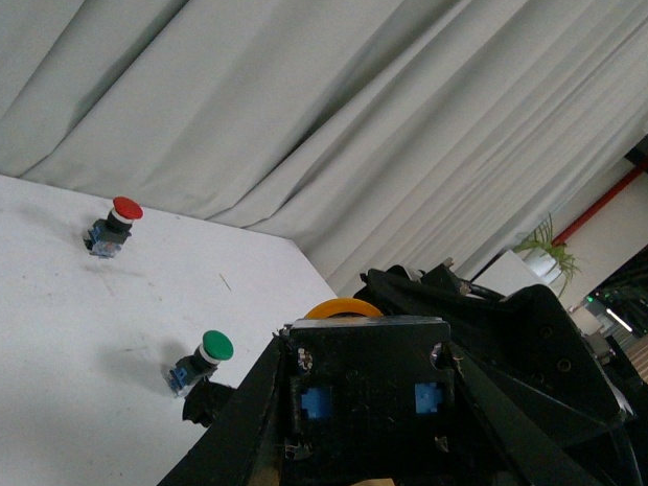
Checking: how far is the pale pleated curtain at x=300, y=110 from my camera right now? 0.710 m
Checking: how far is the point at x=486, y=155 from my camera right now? 1.266 m
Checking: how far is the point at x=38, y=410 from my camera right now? 0.338 m
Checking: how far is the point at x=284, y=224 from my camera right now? 1.001 m
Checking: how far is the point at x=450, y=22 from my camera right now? 0.770 m
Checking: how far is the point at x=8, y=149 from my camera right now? 0.481 m
